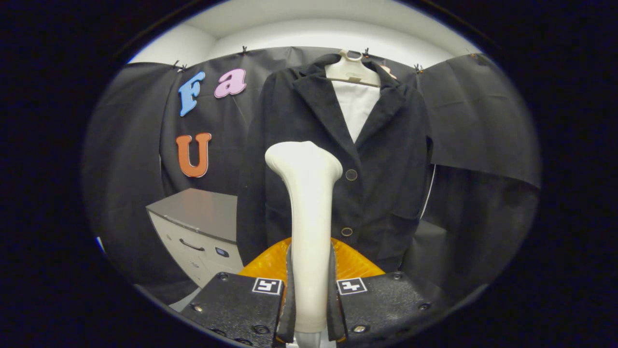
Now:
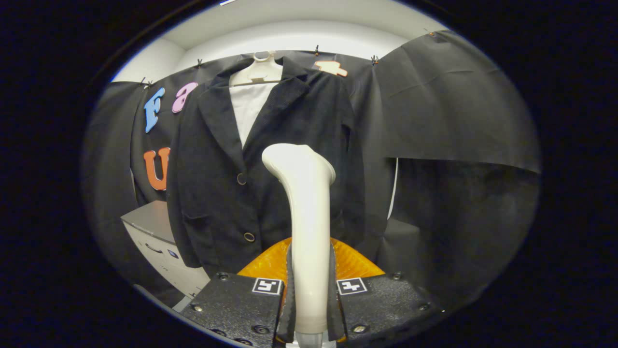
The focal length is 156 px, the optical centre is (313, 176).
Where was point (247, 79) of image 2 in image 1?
[344, 76]
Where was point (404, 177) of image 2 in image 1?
[440, 183]
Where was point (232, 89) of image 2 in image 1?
[334, 82]
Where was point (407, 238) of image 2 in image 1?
[435, 239]
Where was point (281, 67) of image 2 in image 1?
[373, 72]
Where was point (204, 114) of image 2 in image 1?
[309, 102]
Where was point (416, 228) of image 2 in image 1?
[443, 230]
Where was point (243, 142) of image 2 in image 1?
[354, 139]
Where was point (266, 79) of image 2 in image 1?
[363, 80]
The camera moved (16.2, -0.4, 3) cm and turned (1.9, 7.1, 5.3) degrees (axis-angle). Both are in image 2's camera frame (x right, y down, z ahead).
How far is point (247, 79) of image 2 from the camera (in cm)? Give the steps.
Same point in image 1: (344, 76)
Lens distortion: too large to triangulate
Depth ≈ 26.0 cm
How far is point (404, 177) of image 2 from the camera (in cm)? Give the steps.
Same point in image 1: (440, 183)
Lens distortion: too large to triangulate
Depth ≈ 72.1 cm
